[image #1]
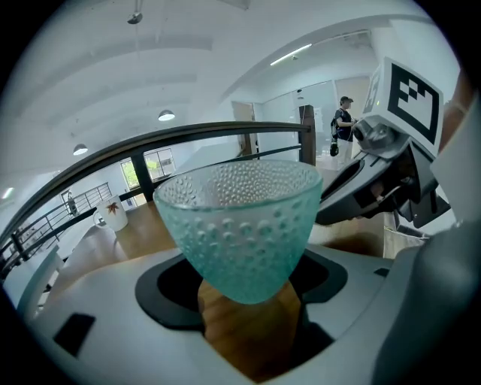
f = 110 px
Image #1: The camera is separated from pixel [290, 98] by 105.7 inches.
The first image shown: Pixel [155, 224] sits 9.4 inches from the camera.
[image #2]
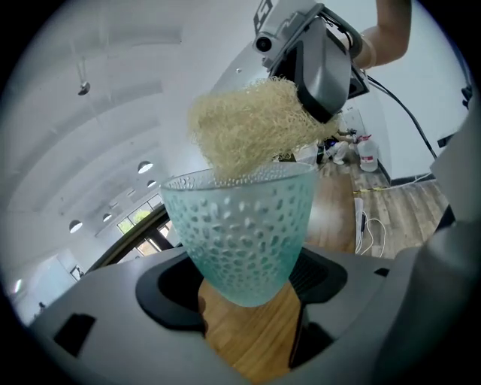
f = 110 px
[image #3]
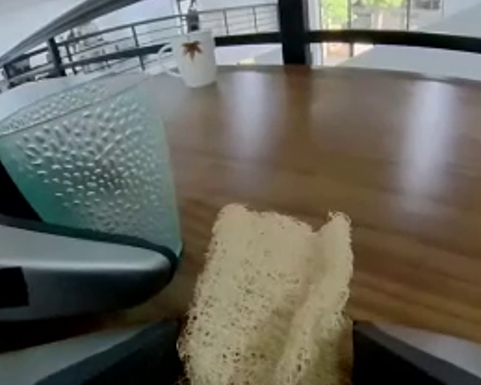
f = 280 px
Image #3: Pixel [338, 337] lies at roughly 3.8 inches from the camera.
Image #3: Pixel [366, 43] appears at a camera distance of 19.4 inches.
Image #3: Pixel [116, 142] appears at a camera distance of 4.3 inches.
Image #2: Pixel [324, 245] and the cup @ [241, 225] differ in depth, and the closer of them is the cup @ [241, 225].
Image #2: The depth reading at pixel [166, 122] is 101.9 inches.
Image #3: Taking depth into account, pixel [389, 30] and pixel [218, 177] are 19.5 inches apart.
